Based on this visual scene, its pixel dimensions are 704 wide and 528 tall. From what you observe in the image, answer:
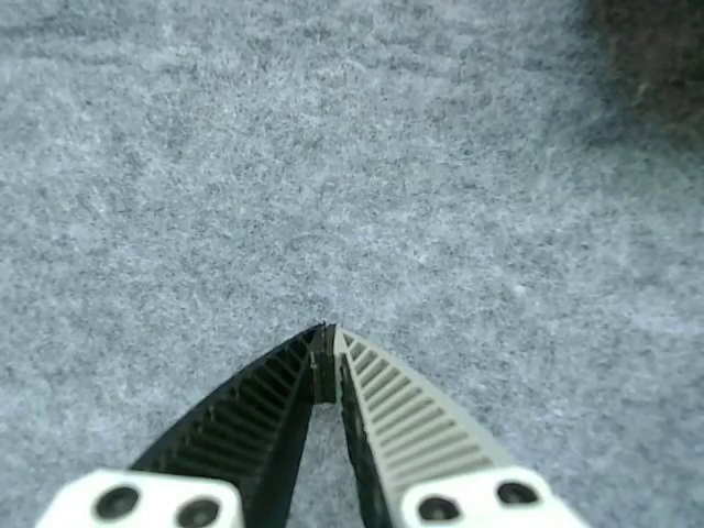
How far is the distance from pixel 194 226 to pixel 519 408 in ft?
0.296

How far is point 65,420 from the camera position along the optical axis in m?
0.131

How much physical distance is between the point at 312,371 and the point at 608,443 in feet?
0.239

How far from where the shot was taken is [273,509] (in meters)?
0.084

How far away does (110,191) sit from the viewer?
0.125 m

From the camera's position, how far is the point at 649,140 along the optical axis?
11.5 cm

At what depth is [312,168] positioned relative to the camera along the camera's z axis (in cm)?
12.1

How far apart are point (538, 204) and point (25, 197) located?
126 mm

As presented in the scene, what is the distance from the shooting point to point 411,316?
4.81 inches

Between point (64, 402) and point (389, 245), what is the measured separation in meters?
0.093

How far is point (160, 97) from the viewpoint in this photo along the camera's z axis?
122mm

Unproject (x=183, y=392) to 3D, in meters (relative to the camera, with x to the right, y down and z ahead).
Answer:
(-0.041, 0.034, 0.128)

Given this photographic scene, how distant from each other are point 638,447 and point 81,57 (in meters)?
0.164

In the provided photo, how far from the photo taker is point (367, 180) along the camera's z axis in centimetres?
12.0

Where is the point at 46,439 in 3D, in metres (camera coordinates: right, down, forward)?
(-0.078, 0.048, 0.131)

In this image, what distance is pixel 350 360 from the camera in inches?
4.28

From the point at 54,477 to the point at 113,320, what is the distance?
1.80 inches

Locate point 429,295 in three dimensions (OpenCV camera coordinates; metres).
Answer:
(0.021, 0.009, 0.120)
